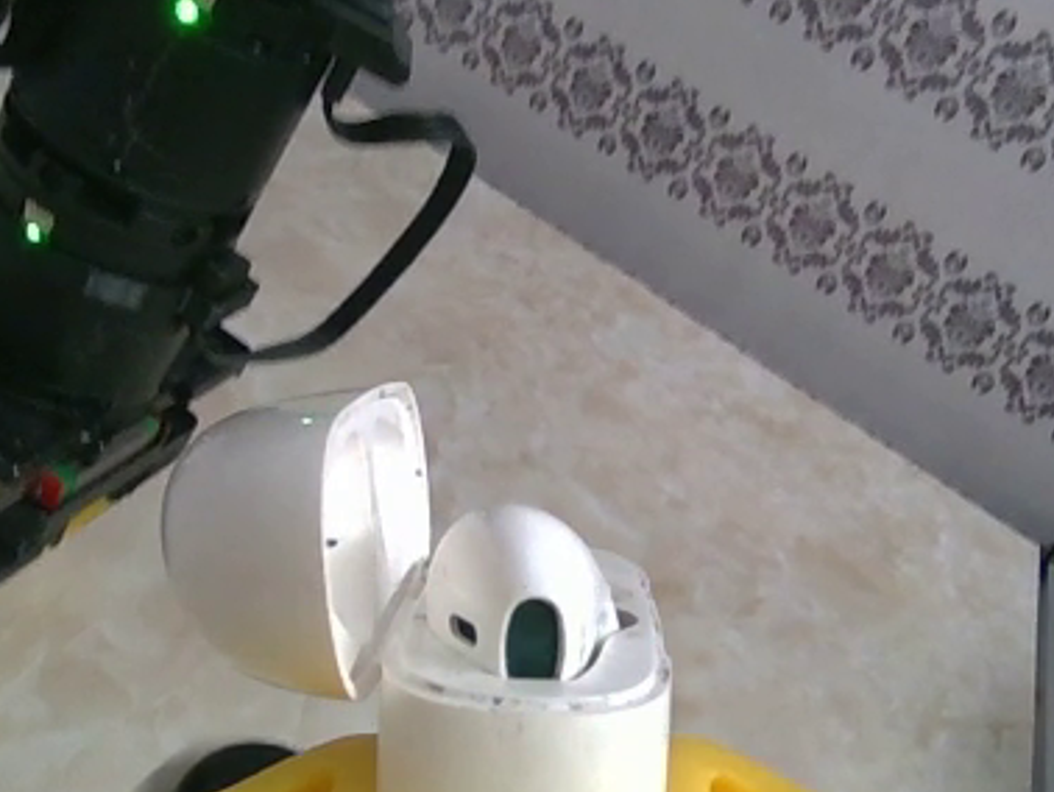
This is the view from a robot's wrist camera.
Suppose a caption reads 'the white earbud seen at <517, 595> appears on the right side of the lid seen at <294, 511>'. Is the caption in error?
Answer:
no
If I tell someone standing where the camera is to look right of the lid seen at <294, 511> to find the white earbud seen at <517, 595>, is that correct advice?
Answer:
yes
